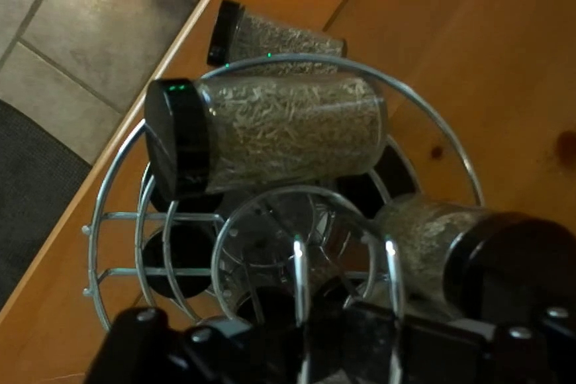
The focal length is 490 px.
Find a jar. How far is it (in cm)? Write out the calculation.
Location: (249, 131)
Opposite edges: (264, 76), (268, 183)
Span in pixels = √((268 - 264)² + (183 - 76)²) = 107 px
Real span ≈ 4.1 cm
Depth = focal length · real span / span in pixels = 490 · 4.1 / 107 = 18.8 cm
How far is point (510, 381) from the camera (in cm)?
9.2
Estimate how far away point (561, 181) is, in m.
0.39
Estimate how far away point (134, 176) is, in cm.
37.1
